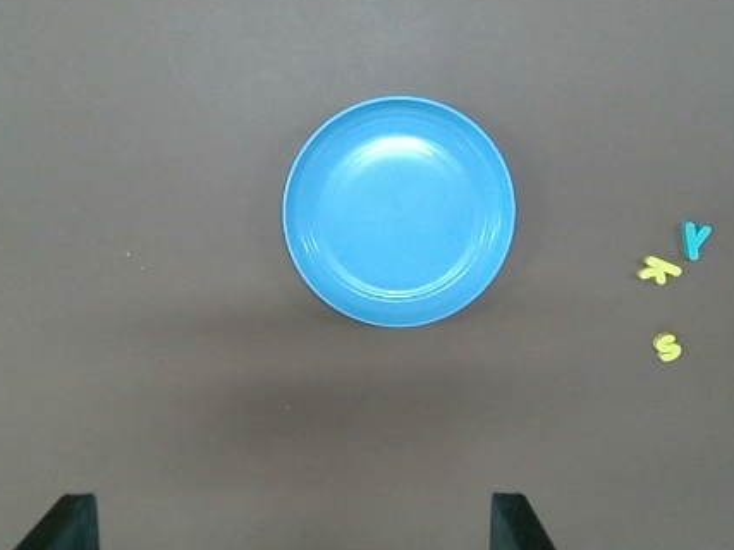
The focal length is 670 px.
breadth of the blue plate seen at (399, 201):
197 mm
estimated depth of the blue plate seen at (399, 201):
584 mm
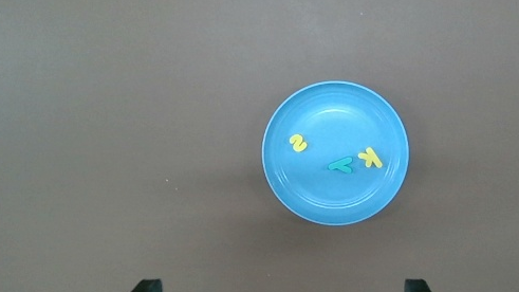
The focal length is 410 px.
estimated depth of the blue plate seen at (334, 140):
569 mm
